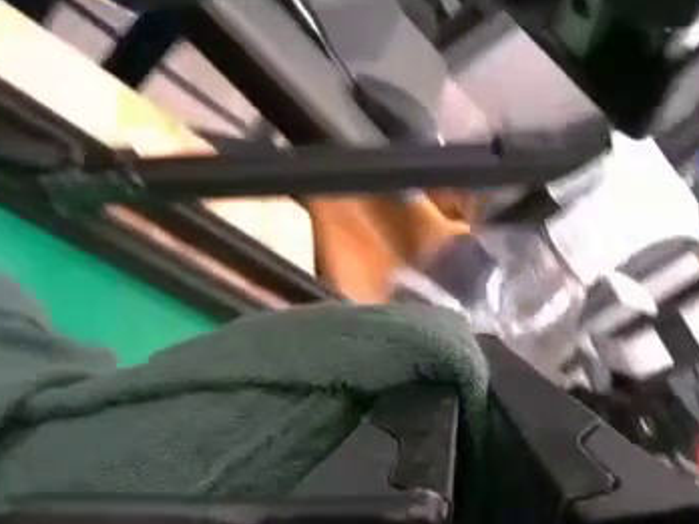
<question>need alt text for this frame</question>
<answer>A blurry, tilted wrist-camera view of dark green fabric at a black gripper, with a cluttered room behind.</answer>
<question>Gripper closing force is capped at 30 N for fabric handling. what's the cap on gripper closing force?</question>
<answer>The closing force is capped at 30 N.</answer>
<question>Estimate how far from the lens the dark green garment near (374, 364) is. Report lengths in cm.</question>
<answer>9.0</answer>
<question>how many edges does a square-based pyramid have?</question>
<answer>8 edges</answer>
<question>In three-dimensional space, how far apart are point (284, 85) and point (527, 185)? Report lengths in cm.</question>
<answer>28.6</answer>
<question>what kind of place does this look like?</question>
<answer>cluttered indoor workspace</answer>
<question>Point (316, 398) — depth? Report lengths in cm.</question>
<answer>9.2</answer>
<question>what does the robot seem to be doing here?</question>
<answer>handling a piece of cloth</answer>
